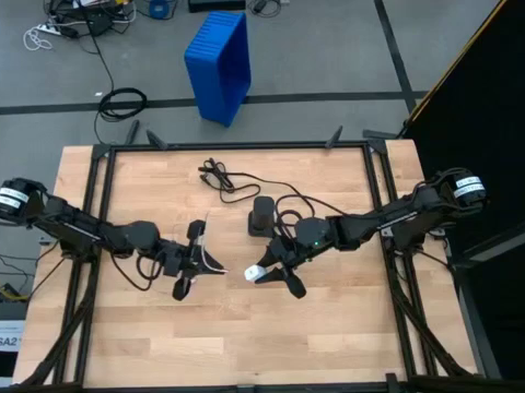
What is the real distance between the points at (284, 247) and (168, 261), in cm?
25.5
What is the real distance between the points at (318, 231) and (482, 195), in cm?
31.8
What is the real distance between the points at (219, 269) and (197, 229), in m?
0.11
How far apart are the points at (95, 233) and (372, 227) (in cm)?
60.3
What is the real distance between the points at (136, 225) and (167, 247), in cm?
8.4
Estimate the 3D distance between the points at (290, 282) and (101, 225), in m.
0.44
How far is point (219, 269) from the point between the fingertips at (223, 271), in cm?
1.3
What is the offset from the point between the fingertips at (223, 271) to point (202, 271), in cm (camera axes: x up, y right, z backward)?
0.1, -4.8, 0.4
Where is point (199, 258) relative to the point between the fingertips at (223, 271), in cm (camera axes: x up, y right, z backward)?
3.2, -5.4, 1.2
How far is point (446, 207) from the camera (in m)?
0.68
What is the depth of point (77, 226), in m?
0.73
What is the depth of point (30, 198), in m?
0.72
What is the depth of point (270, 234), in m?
0.86
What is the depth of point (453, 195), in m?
0.71
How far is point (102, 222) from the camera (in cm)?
78.0
